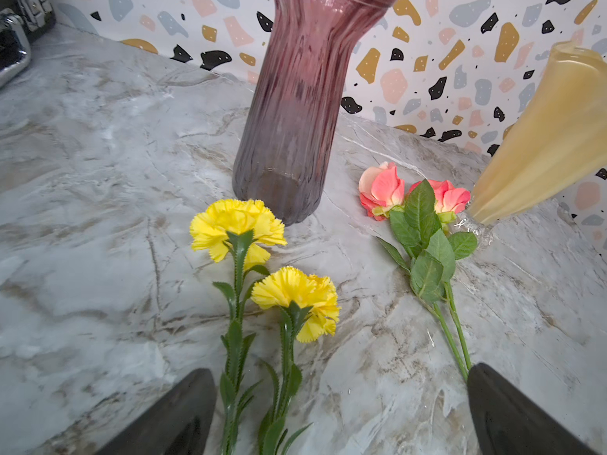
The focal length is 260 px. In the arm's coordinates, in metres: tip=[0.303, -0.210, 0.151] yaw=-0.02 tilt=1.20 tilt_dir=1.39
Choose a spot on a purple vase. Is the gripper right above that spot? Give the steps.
Purple vase: at (325, 16)
Going straight down, the gripper lands at: (276, 421)
Error right in the image ~ -0.029 m (as if seen from straight overhead; perspective puts the point's pixel right of the landing spot)
Error up in the image ~ 0.185 m
Image right, in the arm's axes = (cos(yaw), sin(yaw)) = (cos(-0.02), sin(-0.02)) = (1.000, -0.020)
Image up, in the arm's axes = (-sin(yaw), cos(yaw)) = (0.020, 1.000)
Move = error right * image right + error up * image up = -0.029 * (1.000, -0.020) + 0.185 * (0.020, 1.000) = (-0.025, 0.186) m
Target = tip + move = (0.303, -0.210) + (-0.025, 0.186) = (0.278, -0.024) m
Distance to move = sqrt((-0.025)**2 + 0.186**2) = 0.188 m
Lined up (within 0.02 m)? 0.188 >= 0.02, so no
